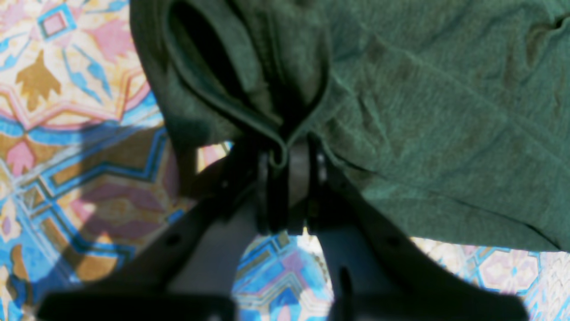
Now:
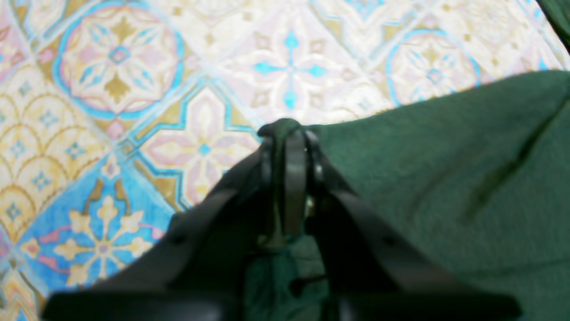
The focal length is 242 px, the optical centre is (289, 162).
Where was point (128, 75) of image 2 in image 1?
[63, 63]
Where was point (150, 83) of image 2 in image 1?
[103, 87]
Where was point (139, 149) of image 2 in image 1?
[56, 201]
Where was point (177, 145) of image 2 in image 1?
[132, 206]
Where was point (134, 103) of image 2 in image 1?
[62, 115]
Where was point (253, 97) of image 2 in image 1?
hidden
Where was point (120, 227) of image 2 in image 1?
out of view
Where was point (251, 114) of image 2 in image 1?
hidden
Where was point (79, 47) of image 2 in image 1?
out of view
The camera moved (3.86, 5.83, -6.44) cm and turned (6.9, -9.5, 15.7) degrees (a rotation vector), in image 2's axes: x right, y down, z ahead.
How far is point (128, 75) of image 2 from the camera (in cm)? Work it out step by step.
In image 1: (63, 63)
Lens distortion: small
Without the rotation = (63, 63) rotated by (-6.9, 9.5, -15.7) degrees = (121, 155)
Parallax in y = 155 - 75 = 80 px
Pixels from centre = 155 - 162 = -7 px
Depth = (focal length * move down - pixels from centre * move ahead) / parallax = (242 * 5.83 - (-7) * (-6.44)) / 80 = (1410.86 - 45.08) / 80 = 1365.78 / 80 = 17.1 cm
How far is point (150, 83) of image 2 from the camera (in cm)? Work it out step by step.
In image 1: (103, 87)
Lens distortion: small
Without the rotation = (103, 87) rotated by (-6.9, 9.5, -15.7) degrees = (155, 165)
Parallax in y = 165 - 83 = 82 px
Pixels from centre = 165 - 162 = 3 px
Depth = (focal length * move down - pixels from centre * move ahead) / parallax = (242 * 5.83 - 3 * (-6.44)) / 82 = (1410.86 - (-19.32)) / 82 = 1430.18 / 82 = 17.4 cm
